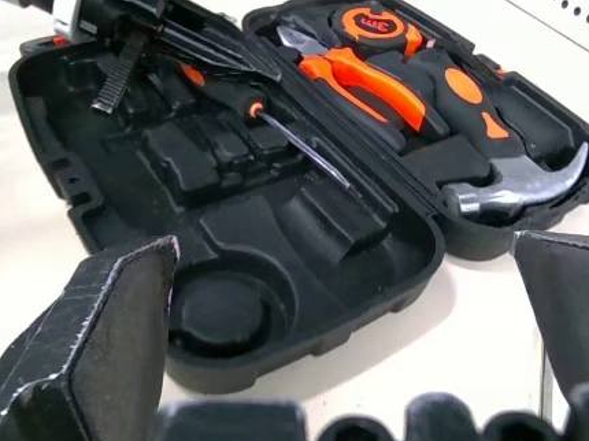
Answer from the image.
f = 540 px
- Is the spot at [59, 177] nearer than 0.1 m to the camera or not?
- no
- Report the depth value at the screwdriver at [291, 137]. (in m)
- 0.293 m
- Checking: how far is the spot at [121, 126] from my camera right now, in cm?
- 29.4 cm
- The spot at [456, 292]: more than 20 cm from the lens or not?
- yes
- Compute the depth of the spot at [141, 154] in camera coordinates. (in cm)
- 28.2 cm
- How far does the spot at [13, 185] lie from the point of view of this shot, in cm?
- 27.6 cm
